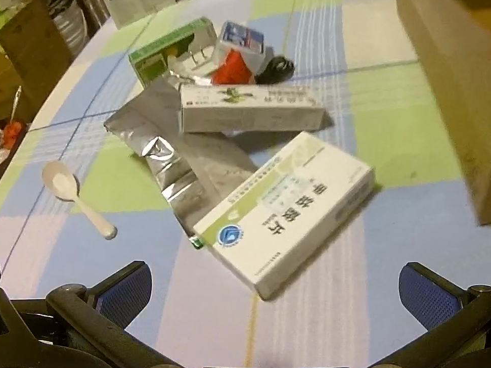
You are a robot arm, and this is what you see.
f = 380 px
Input: To pick up the white carton at column 277, row 218, how wide is it across?
Output: 74 mm, roughly.
